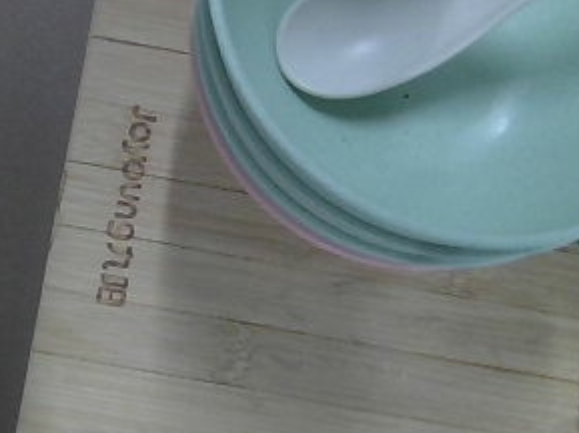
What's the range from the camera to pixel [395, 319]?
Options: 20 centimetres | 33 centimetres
33 centimetres
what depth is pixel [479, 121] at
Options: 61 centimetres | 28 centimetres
28 centimetres
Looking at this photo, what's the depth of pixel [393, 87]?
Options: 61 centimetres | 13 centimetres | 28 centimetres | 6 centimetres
28 centimetres
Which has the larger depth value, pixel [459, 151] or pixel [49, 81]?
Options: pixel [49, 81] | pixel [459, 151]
pixel [49, 81]
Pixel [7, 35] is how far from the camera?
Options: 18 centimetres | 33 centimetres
33 centimetres
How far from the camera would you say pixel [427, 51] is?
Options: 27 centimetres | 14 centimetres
27 centimetres
